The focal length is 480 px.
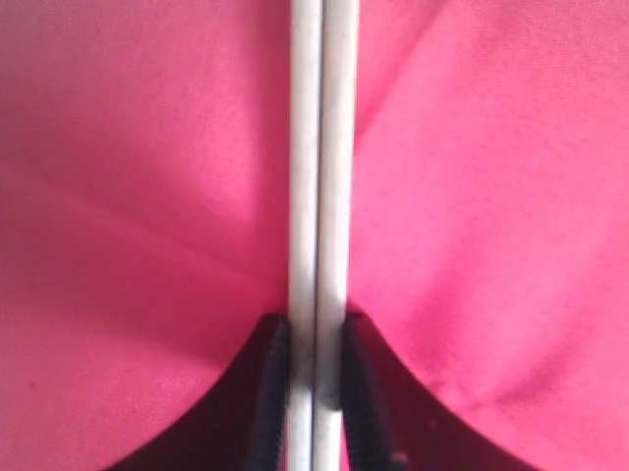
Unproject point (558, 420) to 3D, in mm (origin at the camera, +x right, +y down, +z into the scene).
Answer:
(63, 52, 125)

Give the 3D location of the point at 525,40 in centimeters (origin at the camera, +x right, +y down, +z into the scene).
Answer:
(4.4, -3.7, 10.2)

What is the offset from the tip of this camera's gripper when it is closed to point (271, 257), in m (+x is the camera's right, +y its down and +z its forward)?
(-0.011, -0.024, -0.005)

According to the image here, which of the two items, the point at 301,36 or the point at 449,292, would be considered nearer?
the point at 301,36

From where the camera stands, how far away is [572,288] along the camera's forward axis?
120 millimetres

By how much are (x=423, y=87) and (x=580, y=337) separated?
0.073m

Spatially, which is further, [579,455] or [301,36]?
[579,455]

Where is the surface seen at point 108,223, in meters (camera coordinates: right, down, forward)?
(-0.047, 0.001, 0.113)

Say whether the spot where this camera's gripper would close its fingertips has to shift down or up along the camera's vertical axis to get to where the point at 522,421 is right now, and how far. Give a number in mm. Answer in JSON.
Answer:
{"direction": "down", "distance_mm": 19}

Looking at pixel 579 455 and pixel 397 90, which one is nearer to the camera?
pixel 397 90

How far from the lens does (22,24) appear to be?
3.97 inches

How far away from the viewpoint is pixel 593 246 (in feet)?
0.384

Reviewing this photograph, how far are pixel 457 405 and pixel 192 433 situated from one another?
3.16 inches

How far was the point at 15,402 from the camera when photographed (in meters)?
0.124

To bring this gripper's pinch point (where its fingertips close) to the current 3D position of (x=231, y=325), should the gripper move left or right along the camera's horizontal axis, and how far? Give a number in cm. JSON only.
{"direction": "left", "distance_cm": 2.1}

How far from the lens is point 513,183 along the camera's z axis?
0.371ft

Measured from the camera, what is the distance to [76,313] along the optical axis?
118 millimetres

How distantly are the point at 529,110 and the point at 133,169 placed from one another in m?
0.089

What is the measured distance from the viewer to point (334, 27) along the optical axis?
0.096 metres

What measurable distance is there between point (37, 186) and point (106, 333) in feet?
0.126

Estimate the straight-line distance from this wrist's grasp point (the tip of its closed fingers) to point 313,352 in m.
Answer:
0.008

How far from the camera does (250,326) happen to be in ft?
0.390

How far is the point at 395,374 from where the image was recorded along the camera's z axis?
8.8cm

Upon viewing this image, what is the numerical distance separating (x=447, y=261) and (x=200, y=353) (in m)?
0.065

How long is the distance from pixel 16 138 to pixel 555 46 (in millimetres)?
117
